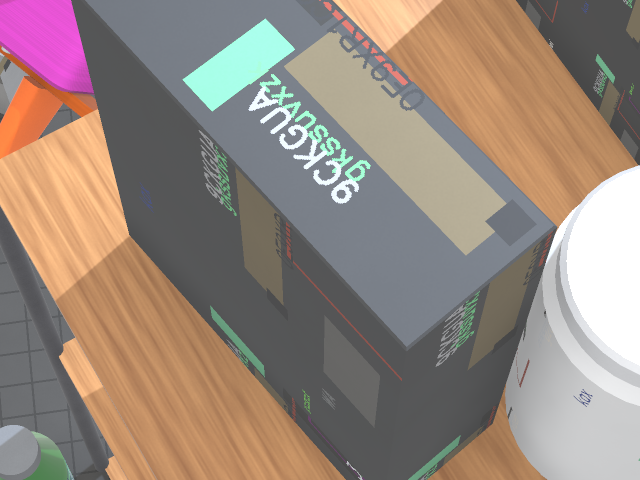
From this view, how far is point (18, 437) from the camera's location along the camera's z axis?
3.267 ft

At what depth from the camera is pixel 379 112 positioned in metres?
0.51

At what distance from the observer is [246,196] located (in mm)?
514

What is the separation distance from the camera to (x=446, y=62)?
29.07 inches

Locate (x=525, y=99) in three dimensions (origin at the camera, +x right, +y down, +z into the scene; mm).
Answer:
(87, -60, 732)

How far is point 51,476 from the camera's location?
3.347 ft

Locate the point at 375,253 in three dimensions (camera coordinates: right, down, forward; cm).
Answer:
(1.6, 0.4, 49.2)

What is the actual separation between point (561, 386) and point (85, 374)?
1.311 feet

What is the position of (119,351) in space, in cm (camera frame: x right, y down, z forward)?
(-8.0, 4.4, 68.6)

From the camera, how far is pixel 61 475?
40.54 inches

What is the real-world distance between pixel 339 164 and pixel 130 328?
8.36 inches

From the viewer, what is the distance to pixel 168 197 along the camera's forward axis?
0.60 meters

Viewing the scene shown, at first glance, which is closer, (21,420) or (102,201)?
(102,201)

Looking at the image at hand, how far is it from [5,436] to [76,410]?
0.04m

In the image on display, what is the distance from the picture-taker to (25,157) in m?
0.72

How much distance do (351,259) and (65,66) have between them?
313 mm

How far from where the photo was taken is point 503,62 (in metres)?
0.74

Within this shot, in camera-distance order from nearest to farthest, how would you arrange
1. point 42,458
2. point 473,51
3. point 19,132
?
point 473,51 → point 19,132 → point 42,458

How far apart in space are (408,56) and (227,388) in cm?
16.7

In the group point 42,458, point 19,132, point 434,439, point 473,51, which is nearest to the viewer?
point 434,439

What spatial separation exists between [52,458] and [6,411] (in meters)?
0.14

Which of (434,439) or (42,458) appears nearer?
(434,439)

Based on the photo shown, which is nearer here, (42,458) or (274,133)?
(274,133)
